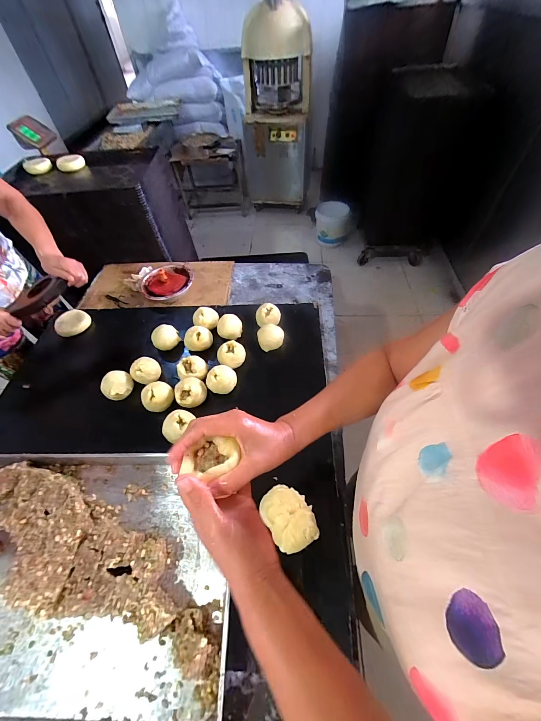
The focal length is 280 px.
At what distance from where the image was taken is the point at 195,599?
493mm

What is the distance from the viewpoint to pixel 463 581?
0.181 meters

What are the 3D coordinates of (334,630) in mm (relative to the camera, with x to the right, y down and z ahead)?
(109, 460, 472)

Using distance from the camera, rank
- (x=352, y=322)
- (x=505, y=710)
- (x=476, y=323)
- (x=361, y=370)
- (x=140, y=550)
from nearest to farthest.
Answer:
(x=505, y=710) → (x=476, y=323) → (x=361, y=370) → (x=140, y=550) → (x=352, y=322)

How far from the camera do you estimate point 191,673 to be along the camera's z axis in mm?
411

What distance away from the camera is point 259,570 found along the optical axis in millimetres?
254

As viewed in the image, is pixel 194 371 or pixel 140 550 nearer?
pixel 140 550

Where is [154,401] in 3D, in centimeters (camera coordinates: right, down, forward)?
(-28.6, 10.2, 68.4)

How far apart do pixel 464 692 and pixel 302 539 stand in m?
0.380

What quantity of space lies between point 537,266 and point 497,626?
0.233 m

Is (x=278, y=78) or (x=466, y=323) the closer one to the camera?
(x=466, y=323)

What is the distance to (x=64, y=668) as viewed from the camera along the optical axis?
18.14 inches

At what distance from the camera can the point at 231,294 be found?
3.283ft

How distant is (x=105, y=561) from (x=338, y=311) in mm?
1719

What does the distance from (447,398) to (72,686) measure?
71.4 centimetres

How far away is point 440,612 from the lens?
190 mm

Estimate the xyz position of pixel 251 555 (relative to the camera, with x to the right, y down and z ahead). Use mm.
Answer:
(-18, 181, 257)

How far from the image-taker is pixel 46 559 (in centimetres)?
49.8

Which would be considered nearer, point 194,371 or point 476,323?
point 476,323

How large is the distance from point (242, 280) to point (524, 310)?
936mm

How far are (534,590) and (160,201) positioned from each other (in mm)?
1409

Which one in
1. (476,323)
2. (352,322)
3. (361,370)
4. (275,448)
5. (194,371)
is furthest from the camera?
(352,322)

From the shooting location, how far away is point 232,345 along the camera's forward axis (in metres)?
0.766
